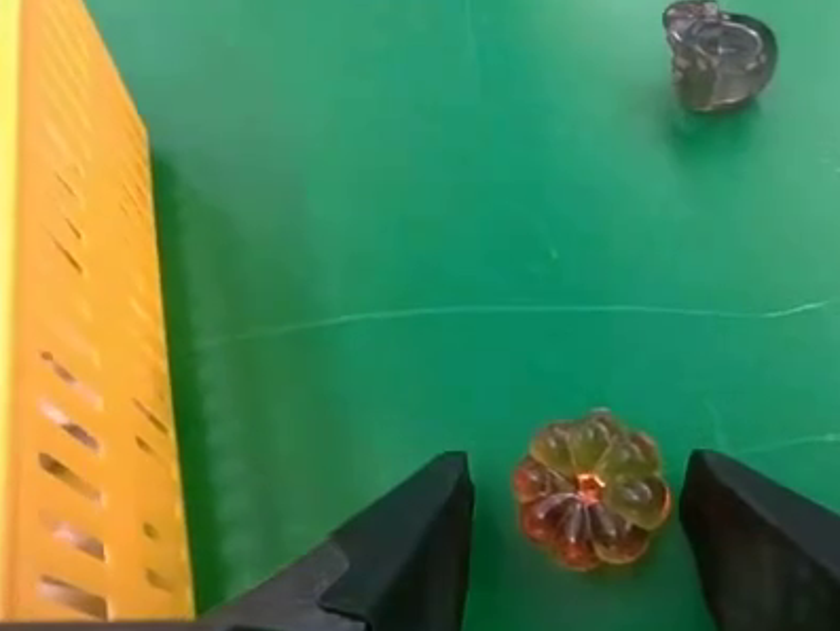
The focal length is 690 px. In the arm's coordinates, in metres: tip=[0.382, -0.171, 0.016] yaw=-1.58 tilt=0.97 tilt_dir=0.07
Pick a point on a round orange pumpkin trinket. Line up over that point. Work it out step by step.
Round orange pumpkin trinket: pixel (589, 490)
Spot straight below the gripper: (580, 485)
Offset right in the image ≈ 0.002 m
Offset up in the image ≈ -0.001 m
Image right, in the arm's axes = (cos(yaw), sin(yaw)) = (cos(-1.58), sin(-1.58)) = (-0.009, -1.000)
Image up, in the arm's axes = (-sin(yaw), cos(yaw)) = (1.000, -0.009)
Move = offset right · image right + offset up · image up = 0.002 · (-0.009, -1.000) + (-0.001) · (1.000, -0.009) = (-0.001, -0.002) m
New position = tip + move = (0.382, -0.171) + (-0.001, -0.002) = (0.381, -0.173) m
Distance to move = √((-0.001)² + (-0.002)²) = 0.002 m
Lined up to begin with (within 0.02 m)? 0.002 < 0.02, so yes
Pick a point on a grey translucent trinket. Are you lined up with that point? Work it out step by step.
Grey translucent trinket: pixel (718, 56)
Spot straight below the gripper: (580, 485)
Offset right in the image ≈ 0.033 m
Offset up in the image ≈ 0.082 m
Image right, in the arm's axes = (cos(yaw), sin(yaw)) = (cos(-1.58), sin(-1.58)) = (-0.009, -1.000)
Image up, in the arm's axes = (-sin(yaw), cos(yaw)) = (1.000, -0.009)
Move = offset right · image right + offset up · image up = 0.033 · (-0.009, -1.000) + 0.082 · (1.000, -0.009) = (0.082, -0.034) m
New position = tip + move = (0.382, -0.171) + (0.082, -0.034) = (0.464, -0.205) m
Distance to move = √(0.082² + (-0.034)²) = 0.089 m
Lined up (within 0.02 m)? 0.089 ≥ 0.02, so no
